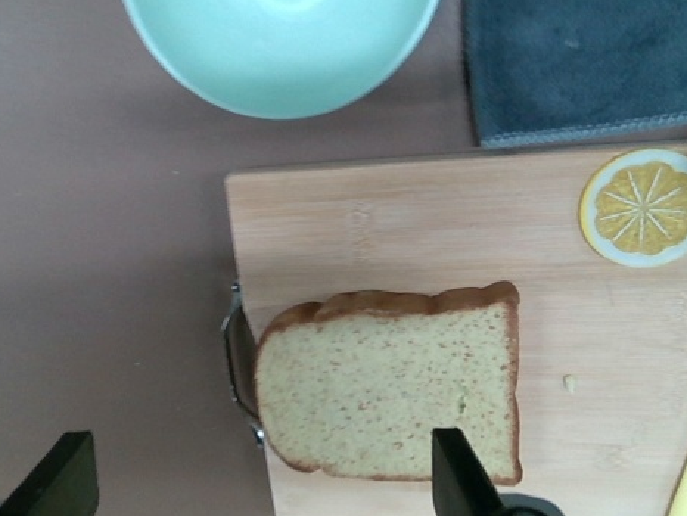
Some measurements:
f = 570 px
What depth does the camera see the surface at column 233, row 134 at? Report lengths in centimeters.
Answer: 29.9cm.
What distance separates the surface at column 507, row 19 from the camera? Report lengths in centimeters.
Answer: 26.1cm.
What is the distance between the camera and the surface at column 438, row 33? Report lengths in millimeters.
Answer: 272mm.
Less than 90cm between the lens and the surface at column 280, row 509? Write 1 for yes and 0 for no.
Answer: 1
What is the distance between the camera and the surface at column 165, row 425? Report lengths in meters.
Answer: 0.374m.
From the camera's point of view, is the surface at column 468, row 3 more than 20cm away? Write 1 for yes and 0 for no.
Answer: 1
